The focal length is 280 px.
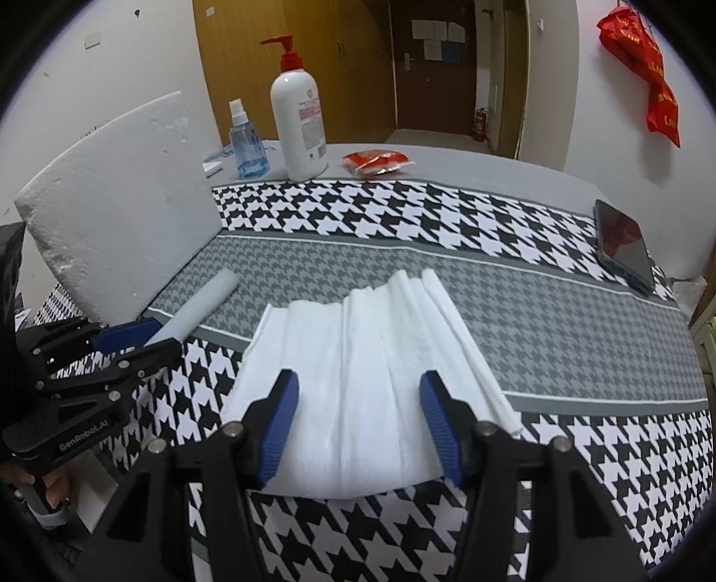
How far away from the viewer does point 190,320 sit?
173mm

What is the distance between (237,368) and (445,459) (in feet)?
0.418

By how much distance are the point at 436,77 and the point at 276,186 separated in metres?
3.601

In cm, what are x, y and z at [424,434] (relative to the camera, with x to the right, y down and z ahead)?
(3.0, 6.0, 11.4)

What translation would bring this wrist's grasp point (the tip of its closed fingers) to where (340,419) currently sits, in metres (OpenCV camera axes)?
(-0.010, 0.019, -0.005)

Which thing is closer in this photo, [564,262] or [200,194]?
[564,262]

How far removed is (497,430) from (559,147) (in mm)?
1392

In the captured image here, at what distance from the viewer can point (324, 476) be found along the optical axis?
0.106 meters

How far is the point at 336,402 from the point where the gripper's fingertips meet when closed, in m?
0.018

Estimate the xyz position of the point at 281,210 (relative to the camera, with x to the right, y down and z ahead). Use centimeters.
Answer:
(-8.3, -10.2, 27.5)

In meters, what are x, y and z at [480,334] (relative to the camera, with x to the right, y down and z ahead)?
(0.073, 0.018, 0.153)

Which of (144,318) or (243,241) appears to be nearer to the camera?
(144,318)

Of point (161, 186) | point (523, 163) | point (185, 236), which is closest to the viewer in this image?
point (161, 186)

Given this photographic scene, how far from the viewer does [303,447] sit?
0.379ft

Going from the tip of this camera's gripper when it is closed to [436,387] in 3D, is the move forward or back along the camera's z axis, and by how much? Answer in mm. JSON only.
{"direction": "back", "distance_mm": 27}

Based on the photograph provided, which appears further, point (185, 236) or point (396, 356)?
point (185, 236)

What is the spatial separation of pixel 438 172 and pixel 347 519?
0.356 metres

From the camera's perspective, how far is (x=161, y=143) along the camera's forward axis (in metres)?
0.157

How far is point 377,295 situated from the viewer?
176 mm

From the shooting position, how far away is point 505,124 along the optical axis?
186.4cm

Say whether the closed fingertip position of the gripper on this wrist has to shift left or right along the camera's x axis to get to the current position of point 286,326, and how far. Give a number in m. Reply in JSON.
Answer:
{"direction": "left", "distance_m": 0.046}

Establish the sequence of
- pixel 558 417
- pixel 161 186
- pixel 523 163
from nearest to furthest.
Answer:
pixel 558 417 < pixel 161 186 < pixel 523 163

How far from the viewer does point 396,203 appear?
0.261 meters

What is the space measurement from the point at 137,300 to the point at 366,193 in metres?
0.253

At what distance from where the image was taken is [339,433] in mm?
119

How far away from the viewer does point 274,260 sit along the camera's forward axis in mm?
217

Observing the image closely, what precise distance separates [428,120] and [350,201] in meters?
3.684
